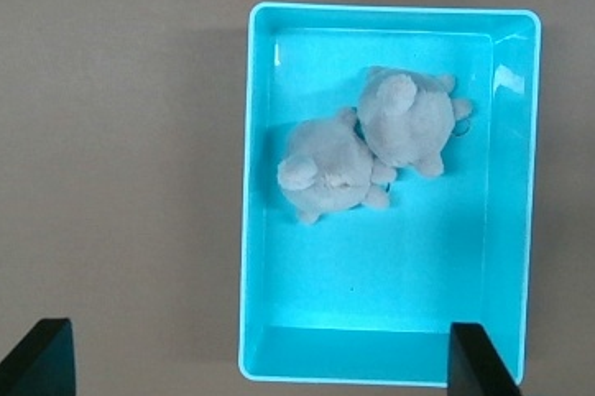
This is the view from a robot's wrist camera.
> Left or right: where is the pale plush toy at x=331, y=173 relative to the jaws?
Right
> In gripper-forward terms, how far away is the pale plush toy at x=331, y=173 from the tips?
39.8 centimeters
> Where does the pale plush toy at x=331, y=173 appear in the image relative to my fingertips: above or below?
Above
